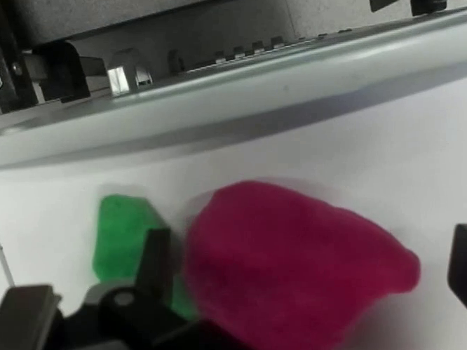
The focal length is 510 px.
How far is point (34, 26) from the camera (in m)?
0.298
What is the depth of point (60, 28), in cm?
29.8
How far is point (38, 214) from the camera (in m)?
0.192
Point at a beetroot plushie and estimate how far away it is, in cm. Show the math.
Location: (292, 268)
Edge pixels: (201, 211), (360, 316)
Apparent span = √((360 − 201)² + (316 − 211)²) = 191 px
Physical span ≈ 5.8 cm
Distance from the camera = focal length × physical span / apparent span = 510 × 5.8 / 191 = 15.5 cm
